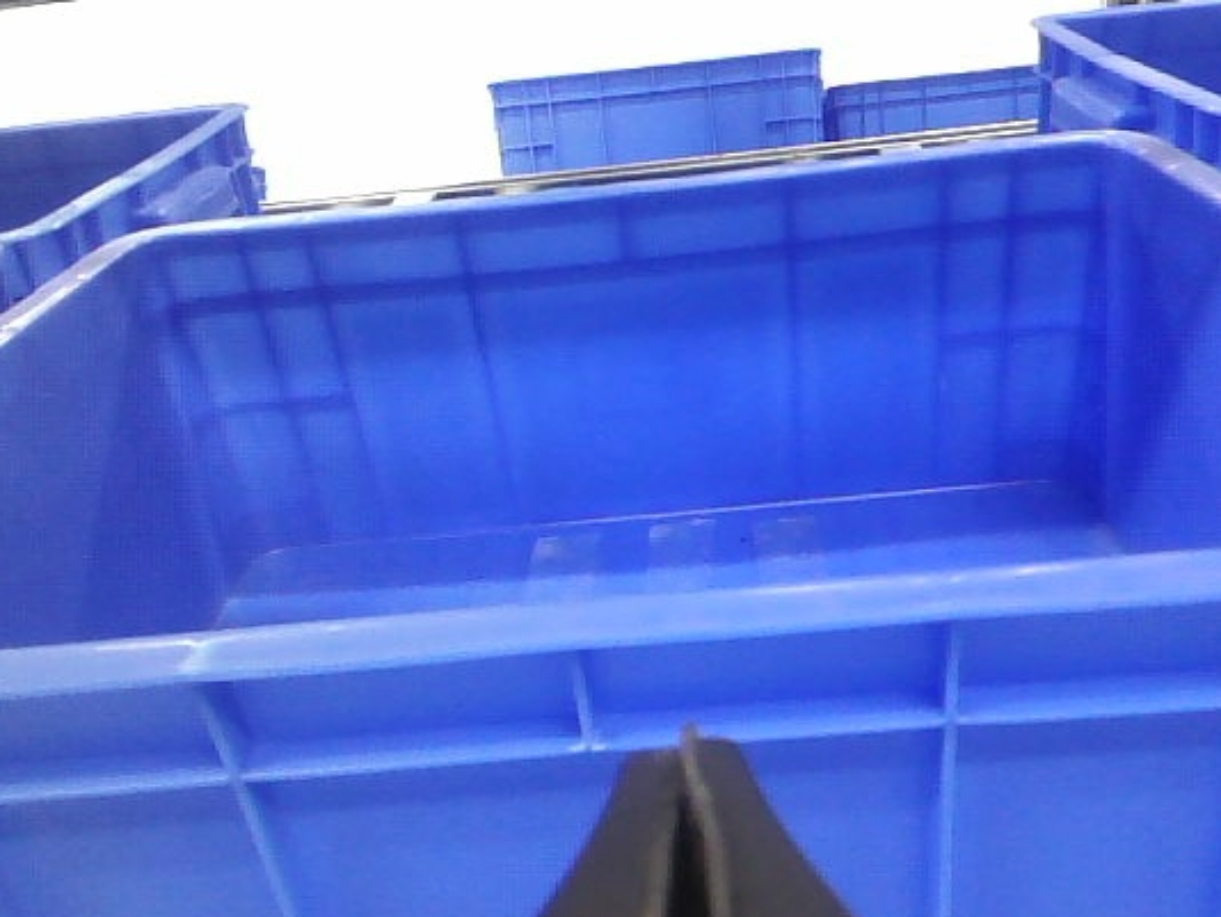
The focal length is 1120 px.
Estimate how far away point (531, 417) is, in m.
0.50
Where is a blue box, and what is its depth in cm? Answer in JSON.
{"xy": [984, 97], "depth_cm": 160.6}
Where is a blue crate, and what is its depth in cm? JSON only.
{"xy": [730, 104], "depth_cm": 134.9}
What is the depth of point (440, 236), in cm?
46.4
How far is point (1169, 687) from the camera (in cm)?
20.5
